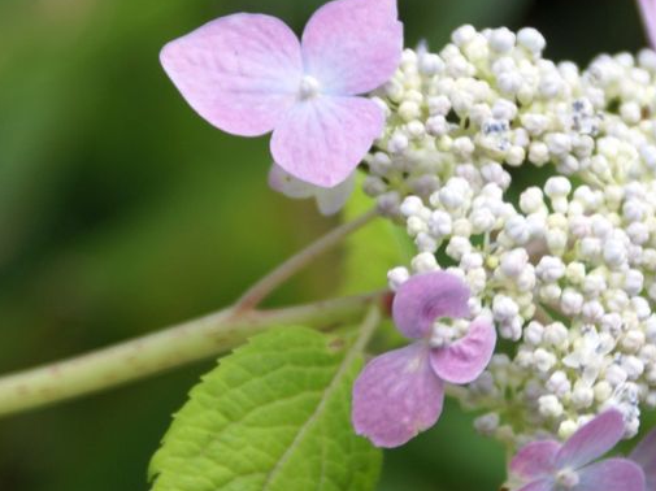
Can I get the width of the pink sterile floret @ x=294, y=81 in millimetres? That'd be about 22 mm.
Straight-line distance, the lacecap hydrangea bloom @ x=568, y=276 to the cluster of white buds @ x=580, y=233 in millimetres? Best guess: 5 mm.
the depth at the lacecap hydrangea bloom in millimetres? Somewhere near 263 mm.
